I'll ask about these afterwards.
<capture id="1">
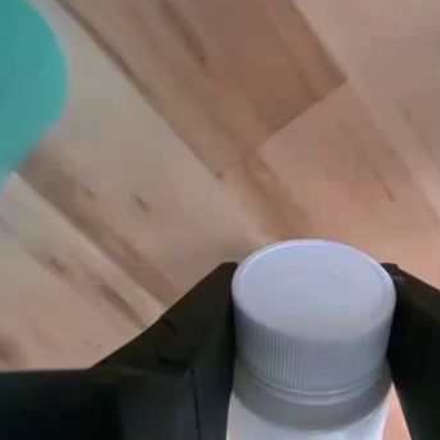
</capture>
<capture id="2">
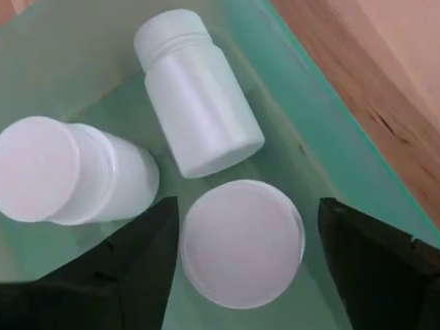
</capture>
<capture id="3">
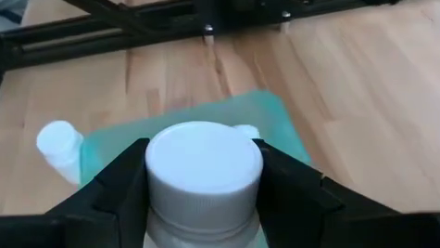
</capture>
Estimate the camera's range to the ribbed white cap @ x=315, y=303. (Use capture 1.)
That's 8.4 centimeters.

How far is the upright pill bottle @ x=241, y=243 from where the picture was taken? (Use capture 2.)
It's about 9.6 centimeters away.

